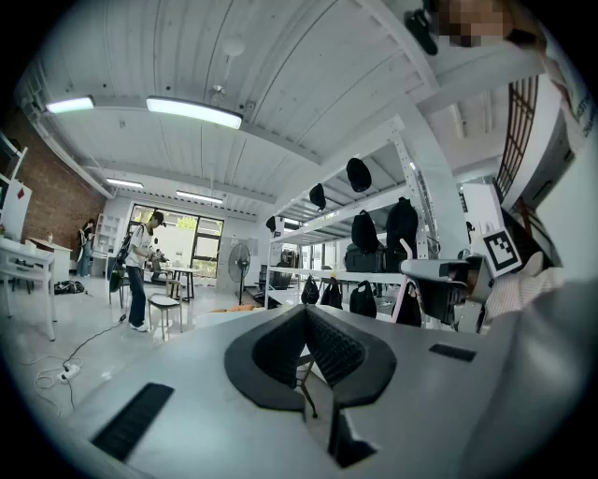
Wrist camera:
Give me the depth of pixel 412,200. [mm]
626 mm
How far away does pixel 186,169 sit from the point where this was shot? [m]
2.451 m
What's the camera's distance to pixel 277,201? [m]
3.764 m
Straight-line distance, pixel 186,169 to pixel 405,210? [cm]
384.3 cm
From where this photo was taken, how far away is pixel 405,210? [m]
0.594 m
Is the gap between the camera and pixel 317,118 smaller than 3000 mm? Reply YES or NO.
YES
